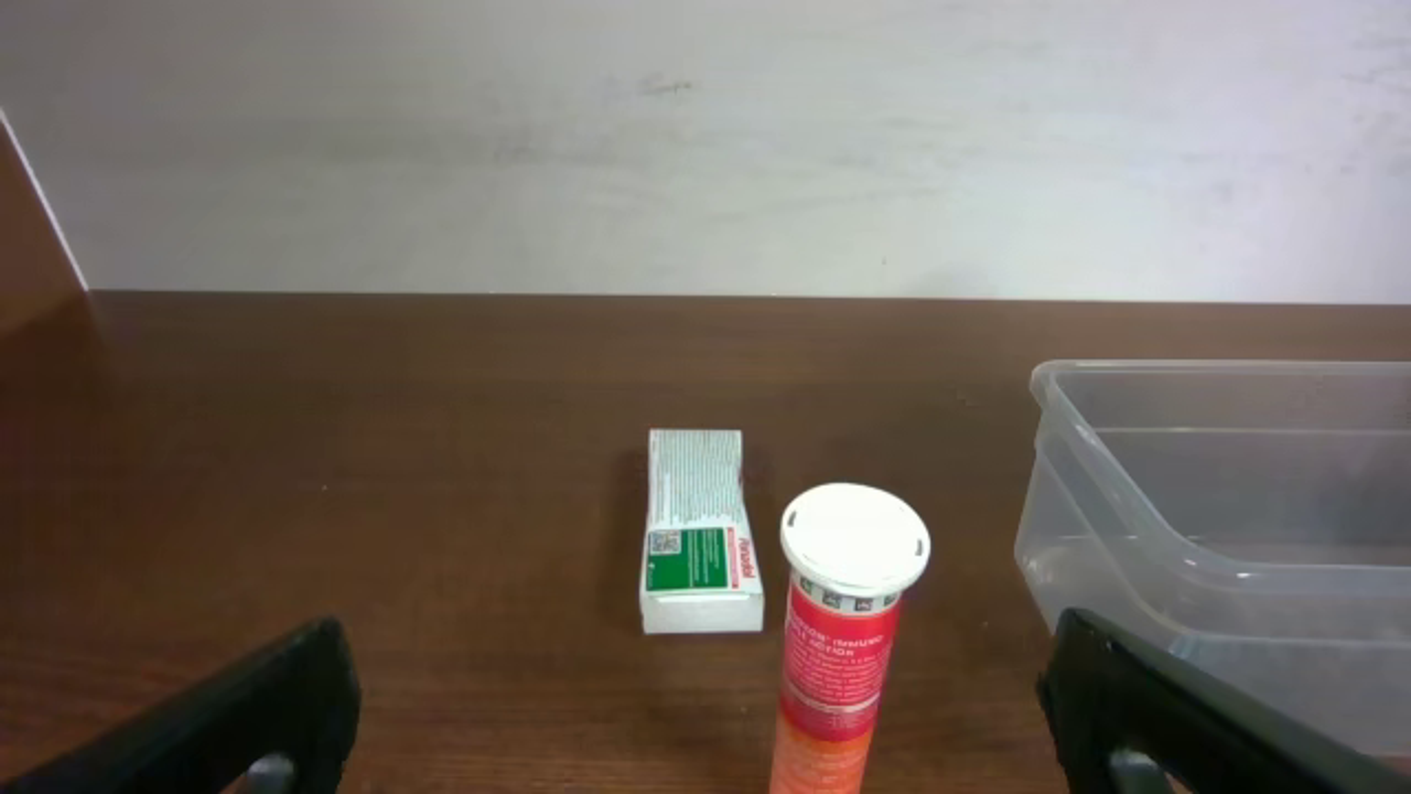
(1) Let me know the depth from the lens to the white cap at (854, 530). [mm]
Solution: 164 mm.
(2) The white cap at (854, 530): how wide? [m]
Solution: 0.033 m.
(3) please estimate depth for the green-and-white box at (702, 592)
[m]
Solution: 0.294 m.
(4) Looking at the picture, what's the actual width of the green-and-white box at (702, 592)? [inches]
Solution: 1.8 in.
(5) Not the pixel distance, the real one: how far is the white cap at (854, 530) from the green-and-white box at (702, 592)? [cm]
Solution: 14.4 cm.
